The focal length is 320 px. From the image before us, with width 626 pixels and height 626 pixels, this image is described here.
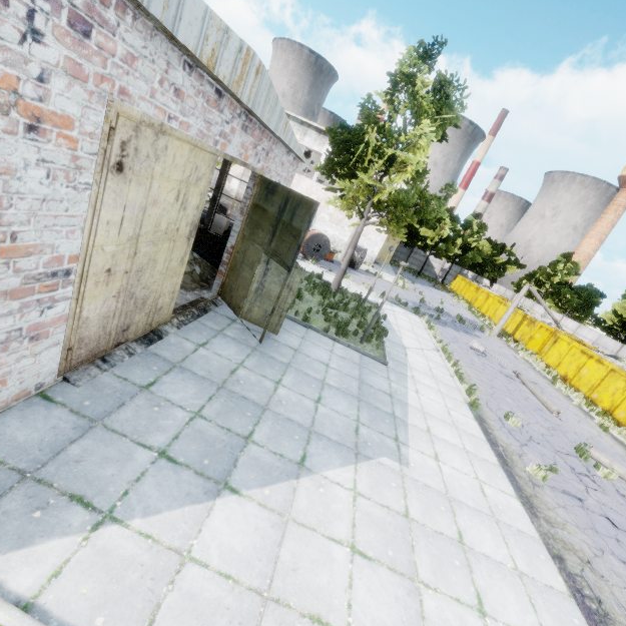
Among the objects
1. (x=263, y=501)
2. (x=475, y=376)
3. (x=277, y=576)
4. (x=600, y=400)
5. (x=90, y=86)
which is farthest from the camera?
(x=600, y=400)

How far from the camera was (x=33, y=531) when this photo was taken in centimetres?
321

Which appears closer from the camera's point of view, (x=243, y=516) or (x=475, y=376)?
(x=243, y=516)

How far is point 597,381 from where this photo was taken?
18.9m

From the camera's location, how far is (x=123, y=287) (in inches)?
213

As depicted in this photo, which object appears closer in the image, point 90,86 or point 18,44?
point 18,44

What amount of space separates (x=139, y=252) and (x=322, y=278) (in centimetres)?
1374

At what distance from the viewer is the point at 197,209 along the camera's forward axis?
656cm

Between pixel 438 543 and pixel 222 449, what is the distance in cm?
379

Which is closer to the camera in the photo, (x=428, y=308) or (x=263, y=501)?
(x=263, y=501)

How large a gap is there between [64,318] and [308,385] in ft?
16.6

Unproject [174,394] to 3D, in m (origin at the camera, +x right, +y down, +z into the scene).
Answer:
(-2.47, 1.45, 5.72)

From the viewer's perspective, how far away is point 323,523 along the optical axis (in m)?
4.63

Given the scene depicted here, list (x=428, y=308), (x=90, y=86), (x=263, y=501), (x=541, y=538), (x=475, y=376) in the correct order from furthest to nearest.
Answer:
(x=428, y=308) > (x=475, y=376) > (x=541, y=538) > (x=263, y=501) > (x=90, y=86)

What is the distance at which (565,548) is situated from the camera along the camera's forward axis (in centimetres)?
635

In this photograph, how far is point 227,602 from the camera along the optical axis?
335 centimetres

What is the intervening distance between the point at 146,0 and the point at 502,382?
17.4 meters

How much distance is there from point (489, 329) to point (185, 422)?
30420mm

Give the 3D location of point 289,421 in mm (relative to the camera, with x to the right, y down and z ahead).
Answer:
(-459, 2150, 6356)

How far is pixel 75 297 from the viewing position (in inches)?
177

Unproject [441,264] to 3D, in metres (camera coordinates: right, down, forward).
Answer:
(21.67, -8.12, 54.27)

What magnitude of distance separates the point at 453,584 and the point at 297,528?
244cm

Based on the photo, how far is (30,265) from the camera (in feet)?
11.9
